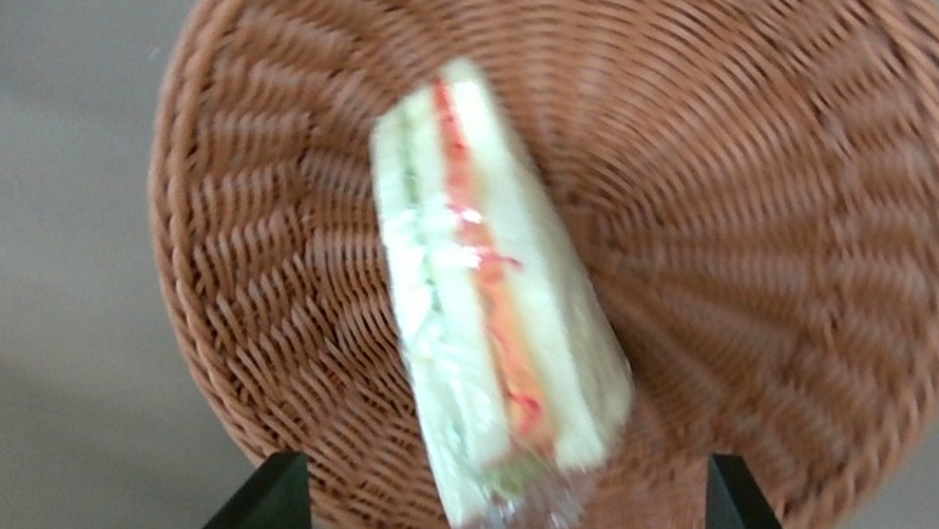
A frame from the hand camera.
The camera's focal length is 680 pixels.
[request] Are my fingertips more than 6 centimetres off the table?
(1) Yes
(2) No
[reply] (1)
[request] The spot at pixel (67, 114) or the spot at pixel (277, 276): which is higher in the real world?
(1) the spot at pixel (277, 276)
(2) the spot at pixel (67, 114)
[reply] (1)
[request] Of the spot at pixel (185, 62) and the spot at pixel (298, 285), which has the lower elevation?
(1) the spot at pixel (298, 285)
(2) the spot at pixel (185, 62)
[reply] (1)
